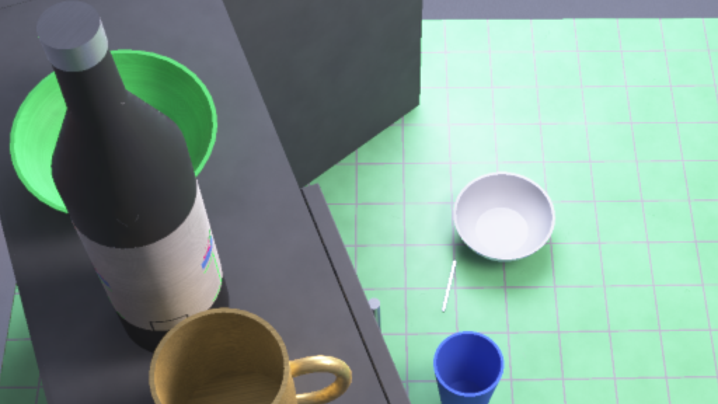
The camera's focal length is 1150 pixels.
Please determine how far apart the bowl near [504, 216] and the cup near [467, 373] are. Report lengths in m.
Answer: 0.22 m.
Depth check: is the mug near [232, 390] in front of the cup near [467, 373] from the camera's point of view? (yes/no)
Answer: Yes.
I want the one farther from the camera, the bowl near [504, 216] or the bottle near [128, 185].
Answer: The bowl.
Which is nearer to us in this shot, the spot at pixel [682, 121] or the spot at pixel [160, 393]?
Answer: The spot at pixel [160, 393].
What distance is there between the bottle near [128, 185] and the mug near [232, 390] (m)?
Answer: 0.20 m.
